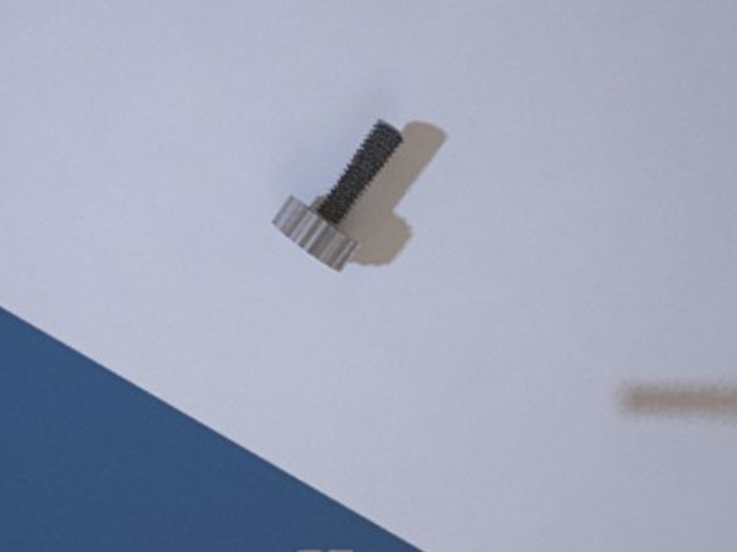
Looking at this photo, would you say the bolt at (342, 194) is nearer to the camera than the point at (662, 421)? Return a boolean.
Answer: True
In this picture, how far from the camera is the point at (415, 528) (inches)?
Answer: Close to 9.0 in.
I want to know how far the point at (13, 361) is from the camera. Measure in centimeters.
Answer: 95.7 cm from the camera.
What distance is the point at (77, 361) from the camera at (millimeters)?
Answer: Approximately 963 mm.
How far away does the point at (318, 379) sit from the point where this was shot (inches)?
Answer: Around 8.6 in.
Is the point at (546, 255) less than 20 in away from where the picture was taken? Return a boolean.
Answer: True
